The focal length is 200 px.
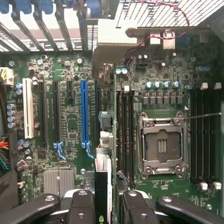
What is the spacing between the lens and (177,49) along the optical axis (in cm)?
30.4

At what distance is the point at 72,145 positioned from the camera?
0.952ft

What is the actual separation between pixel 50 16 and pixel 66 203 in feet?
0.530

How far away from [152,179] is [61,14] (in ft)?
0.834

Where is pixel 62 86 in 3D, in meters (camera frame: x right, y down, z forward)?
(-0.074, -0.038, 0.287)

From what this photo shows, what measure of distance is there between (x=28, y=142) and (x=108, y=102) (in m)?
0.132

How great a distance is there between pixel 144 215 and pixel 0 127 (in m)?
0.255

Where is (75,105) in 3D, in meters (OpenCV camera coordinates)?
(-0.055, -0.010, 0.290)

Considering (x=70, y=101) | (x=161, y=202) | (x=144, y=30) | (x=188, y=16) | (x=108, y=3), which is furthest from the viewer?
(x=70, y=101)

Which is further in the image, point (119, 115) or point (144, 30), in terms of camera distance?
point (119, 115)

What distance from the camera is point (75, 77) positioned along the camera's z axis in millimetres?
287

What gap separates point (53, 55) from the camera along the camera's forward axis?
28.6cm

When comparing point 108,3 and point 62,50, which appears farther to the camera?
point 62,50

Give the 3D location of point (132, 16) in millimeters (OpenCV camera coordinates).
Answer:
(24, -109, 230)

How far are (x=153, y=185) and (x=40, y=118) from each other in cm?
20.0

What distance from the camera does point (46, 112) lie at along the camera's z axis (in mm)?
284

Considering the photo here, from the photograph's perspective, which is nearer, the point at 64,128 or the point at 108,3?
the point at 108,3

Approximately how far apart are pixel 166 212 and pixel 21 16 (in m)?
0.193

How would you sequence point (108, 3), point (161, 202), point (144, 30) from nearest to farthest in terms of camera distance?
1. point (161, 202)
2. point (108, 3)
3. point (144, 30)

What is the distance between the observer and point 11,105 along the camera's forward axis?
0.901 ft

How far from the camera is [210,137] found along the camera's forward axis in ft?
1.017

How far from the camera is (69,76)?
11.35 inches

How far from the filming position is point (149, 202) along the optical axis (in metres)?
0.106
